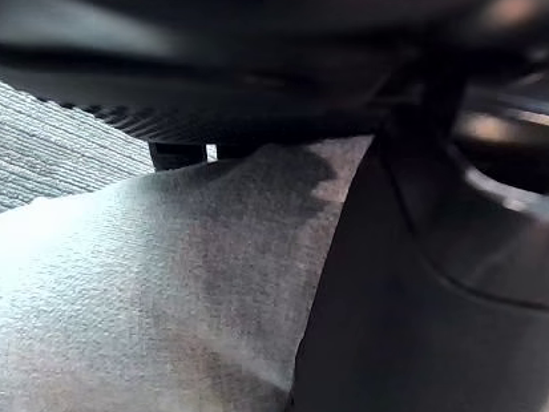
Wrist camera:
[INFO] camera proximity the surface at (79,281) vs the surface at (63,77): the surface at (63,77)
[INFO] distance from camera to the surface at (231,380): 8.3cm
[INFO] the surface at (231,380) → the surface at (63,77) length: 6.5cm
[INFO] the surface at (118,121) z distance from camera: 7.5cm
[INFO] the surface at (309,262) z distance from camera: 7.0cm
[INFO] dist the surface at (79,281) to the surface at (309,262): 5.3cm
